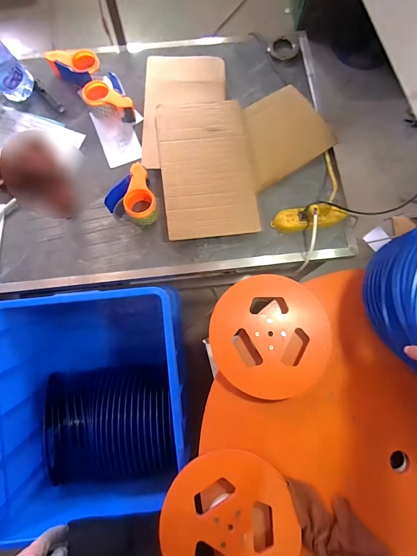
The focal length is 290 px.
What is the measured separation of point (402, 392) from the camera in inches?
26.22

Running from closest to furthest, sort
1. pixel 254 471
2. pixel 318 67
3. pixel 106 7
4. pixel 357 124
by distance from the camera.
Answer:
pixel 254 471 < pixel 106 7 < pixel 357 124 < pixel 318 67

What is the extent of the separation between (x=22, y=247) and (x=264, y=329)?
2.245 ft

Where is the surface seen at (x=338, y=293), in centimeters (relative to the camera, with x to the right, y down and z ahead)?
(30.6, 3.8, 67.9)

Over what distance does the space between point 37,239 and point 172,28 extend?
1550 mm

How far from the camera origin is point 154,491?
818 millimetres

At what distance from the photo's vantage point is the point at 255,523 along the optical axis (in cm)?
59.7

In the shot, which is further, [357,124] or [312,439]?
[357,124]

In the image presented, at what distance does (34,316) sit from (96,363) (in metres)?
0.29

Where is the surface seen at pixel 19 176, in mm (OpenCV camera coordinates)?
(-539, -290, 821)

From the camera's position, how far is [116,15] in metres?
1.04

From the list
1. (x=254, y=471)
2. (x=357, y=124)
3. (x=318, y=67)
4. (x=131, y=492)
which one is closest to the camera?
(x=254, y=471)

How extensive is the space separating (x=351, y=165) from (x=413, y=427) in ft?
4.68

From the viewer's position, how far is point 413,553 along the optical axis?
590 mm

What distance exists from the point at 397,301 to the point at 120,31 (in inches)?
52.28

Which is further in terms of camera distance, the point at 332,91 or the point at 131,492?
the point at 332,91

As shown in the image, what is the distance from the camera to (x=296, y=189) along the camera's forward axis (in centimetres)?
83.6

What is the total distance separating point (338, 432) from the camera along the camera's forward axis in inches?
24.53

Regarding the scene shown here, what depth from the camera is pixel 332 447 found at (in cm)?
61.4

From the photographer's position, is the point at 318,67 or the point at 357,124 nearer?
the point at 357,124

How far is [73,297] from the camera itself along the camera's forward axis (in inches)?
30.77

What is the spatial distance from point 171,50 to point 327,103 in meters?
1.25

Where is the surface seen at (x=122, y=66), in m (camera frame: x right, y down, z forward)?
(-0.272, -0.673, 0.915)
